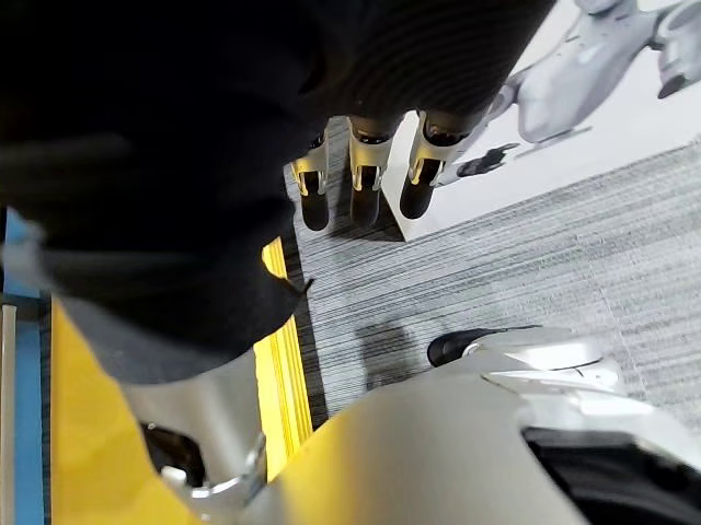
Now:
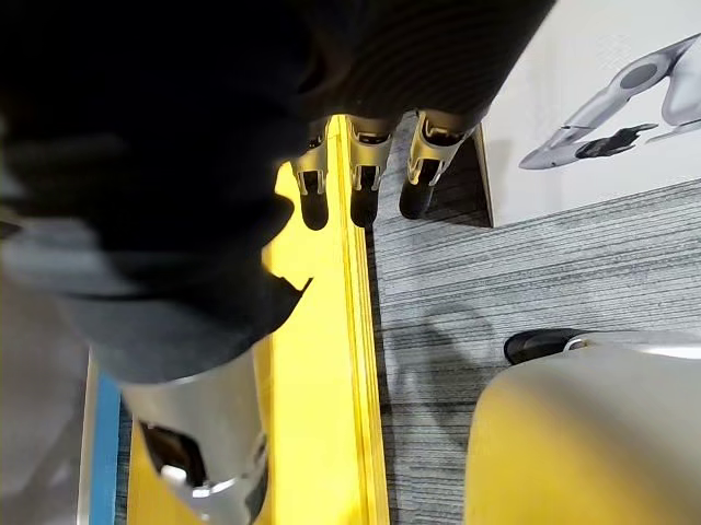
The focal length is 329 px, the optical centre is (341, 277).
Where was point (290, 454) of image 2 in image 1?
hidden
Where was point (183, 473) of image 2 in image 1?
on the gripper
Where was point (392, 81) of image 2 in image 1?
on the gripper
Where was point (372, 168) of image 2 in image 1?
on the gripper
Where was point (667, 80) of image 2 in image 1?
[515, 106]
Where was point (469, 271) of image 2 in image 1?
[390, 284]
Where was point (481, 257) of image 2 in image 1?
[398, 270]
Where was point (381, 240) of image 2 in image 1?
[307, 260]
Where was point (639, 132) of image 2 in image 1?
[505, 151]
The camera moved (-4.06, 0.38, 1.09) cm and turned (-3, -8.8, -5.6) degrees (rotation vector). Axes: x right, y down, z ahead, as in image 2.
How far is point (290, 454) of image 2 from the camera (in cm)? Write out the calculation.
Same point in image 1: hidden, so can't triangulate
Depth by eye ~ 43.6 cm
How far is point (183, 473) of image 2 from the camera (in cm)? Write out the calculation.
Same point in image 1: it moves with the camera, so can't triangulate
Depth by eye ~ 6.5 cm
